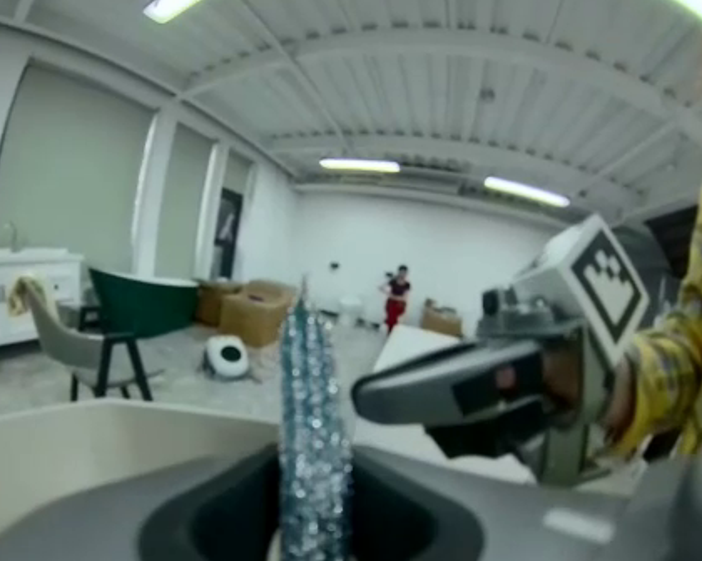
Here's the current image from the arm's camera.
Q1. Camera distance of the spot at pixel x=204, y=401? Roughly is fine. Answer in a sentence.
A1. The distance from the camera to the spot at pixel x=204, y=401 comes out to 4 feet.

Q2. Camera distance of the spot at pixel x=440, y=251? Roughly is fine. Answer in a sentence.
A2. The distance from the camera to the spot at pixel x=440, y=251 comes out to 15 feet.

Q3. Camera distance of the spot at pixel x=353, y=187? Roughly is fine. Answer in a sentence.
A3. The distance from the camera to the spot at pixel x=353, y=187 comes out to 15 feet.

